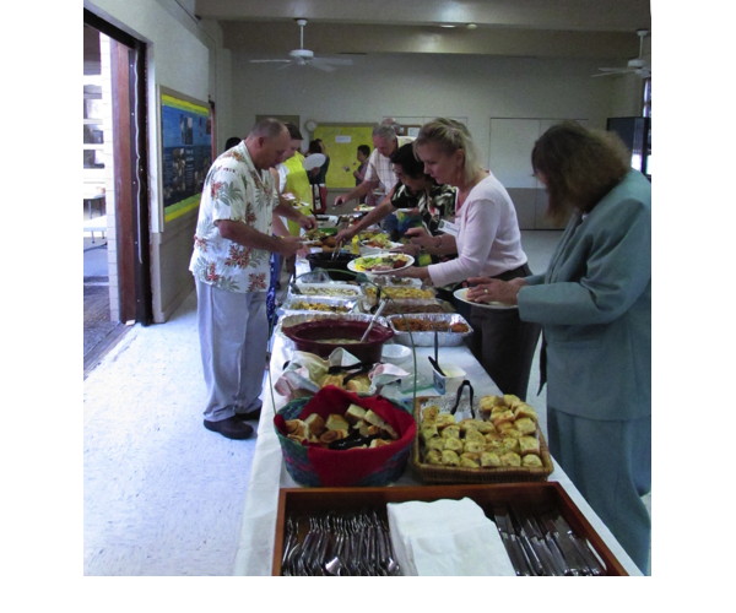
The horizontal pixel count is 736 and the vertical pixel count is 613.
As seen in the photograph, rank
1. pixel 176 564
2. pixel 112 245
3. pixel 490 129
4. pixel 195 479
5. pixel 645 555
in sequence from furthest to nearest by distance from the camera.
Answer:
pixel 490 129 > pixel 112 245 > pixel 195 479 > pixel 176 564 > pixel 645 555

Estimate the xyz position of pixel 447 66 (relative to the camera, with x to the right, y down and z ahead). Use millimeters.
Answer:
(1226, -3717, 10398)

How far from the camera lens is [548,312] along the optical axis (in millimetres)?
1569

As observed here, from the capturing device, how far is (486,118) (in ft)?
35.0

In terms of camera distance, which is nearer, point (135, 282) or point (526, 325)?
point (526, 325)

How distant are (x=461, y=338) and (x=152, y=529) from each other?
1203mm

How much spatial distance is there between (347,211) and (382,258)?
7575 mm

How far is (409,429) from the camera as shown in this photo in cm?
125

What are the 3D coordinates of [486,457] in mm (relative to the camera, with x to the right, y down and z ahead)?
(213, 273, 1209)

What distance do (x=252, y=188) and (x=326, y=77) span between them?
8043 millimetres

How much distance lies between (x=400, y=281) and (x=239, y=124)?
7876mm

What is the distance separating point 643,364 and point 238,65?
9531mm

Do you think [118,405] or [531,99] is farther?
[531,99]

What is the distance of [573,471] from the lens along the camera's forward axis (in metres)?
1.69

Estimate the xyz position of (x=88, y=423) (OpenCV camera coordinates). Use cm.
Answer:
(-126, 53, 303)

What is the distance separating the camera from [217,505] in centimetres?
239

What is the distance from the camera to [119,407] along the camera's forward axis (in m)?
3.23

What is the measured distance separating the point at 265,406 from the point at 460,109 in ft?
31.9

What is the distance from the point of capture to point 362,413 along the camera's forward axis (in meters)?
1.31

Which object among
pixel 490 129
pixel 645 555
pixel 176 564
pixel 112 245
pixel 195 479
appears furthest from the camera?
pixel 490 129

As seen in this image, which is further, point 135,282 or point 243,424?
point 135,282

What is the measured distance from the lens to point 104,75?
14.6ft

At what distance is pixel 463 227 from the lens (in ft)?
7.57
